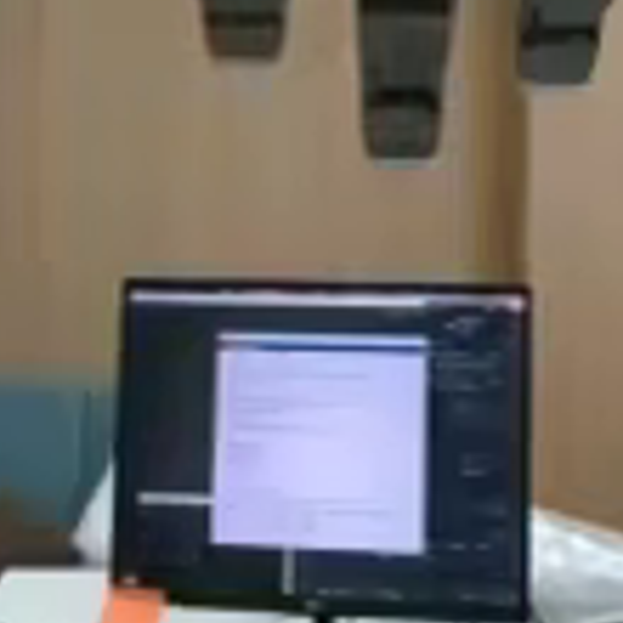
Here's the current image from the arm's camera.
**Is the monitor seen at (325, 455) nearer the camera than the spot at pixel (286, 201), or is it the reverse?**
monitor seen at (325, 455)

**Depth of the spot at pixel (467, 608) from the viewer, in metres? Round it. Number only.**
1.0

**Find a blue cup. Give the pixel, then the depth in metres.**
no blue cup in view

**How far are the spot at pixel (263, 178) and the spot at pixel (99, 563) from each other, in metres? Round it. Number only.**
1.1

